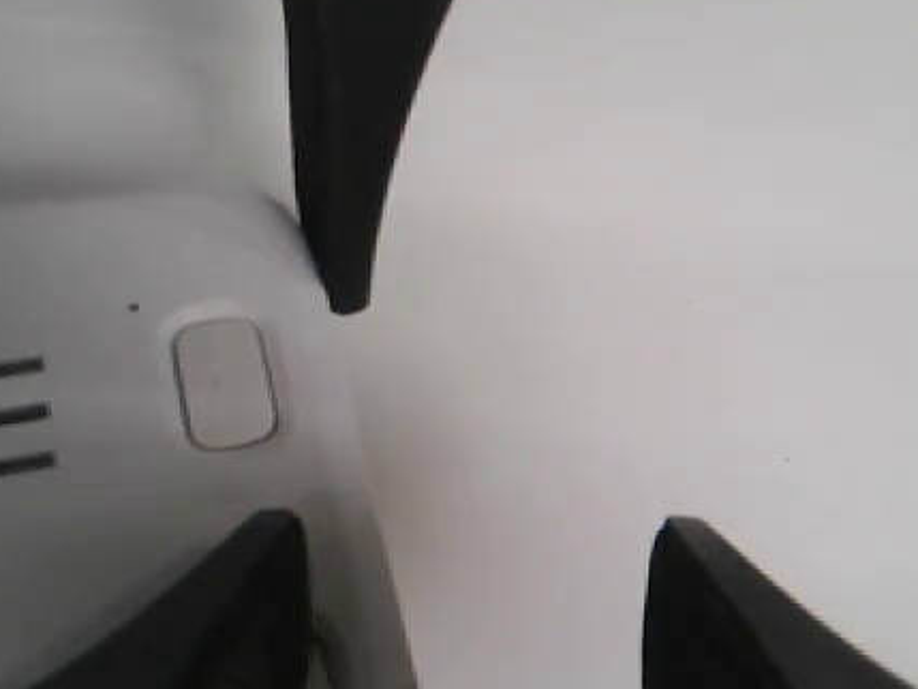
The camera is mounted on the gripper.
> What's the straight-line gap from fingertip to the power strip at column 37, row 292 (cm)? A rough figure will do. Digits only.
7
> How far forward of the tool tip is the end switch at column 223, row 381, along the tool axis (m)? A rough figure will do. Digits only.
0.02
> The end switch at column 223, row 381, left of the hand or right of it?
left
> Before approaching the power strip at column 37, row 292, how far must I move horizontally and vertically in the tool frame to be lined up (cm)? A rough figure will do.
5 left; 4 up
